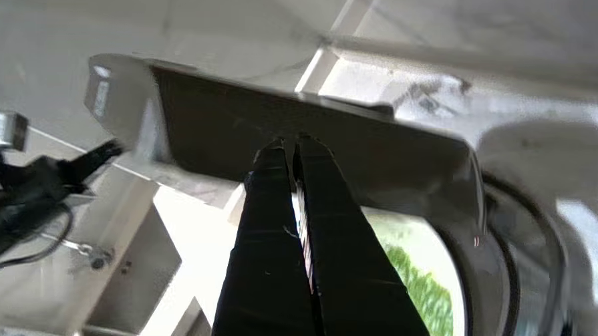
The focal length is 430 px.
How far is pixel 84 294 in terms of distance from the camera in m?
1.41

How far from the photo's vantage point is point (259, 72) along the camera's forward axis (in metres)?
0.86

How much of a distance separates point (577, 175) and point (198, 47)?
24.12 inches

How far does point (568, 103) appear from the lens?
18.87 inches

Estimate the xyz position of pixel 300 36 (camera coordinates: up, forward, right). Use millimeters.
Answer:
(264, 870, 1)

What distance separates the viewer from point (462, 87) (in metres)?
0.60

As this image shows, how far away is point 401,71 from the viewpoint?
0.73m

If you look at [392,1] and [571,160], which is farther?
[392,1]

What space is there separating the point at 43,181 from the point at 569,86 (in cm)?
57.3

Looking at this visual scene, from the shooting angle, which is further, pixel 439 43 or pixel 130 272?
pixel 130 272

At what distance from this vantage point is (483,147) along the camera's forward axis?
1.782 ft

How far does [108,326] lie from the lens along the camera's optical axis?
1.44 m

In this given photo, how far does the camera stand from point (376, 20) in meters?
0.64

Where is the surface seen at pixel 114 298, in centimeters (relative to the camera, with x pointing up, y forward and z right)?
(-44.7, 142.0, -62.9)

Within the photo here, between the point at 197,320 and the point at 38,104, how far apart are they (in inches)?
22.69

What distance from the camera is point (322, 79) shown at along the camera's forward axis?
914mm

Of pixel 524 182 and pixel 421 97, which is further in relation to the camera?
pixel 421 97

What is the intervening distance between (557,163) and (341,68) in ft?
1.61

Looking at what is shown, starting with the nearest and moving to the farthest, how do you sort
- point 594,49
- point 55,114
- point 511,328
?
point 511,328 → point 594,49 → point 55,114

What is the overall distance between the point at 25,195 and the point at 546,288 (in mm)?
500

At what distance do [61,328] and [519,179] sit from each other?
1498mm

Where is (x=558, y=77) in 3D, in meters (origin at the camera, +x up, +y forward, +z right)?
(0.097, 0.483, 0.276)

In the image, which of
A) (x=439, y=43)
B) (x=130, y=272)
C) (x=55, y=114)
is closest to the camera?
(x=439, y=43)
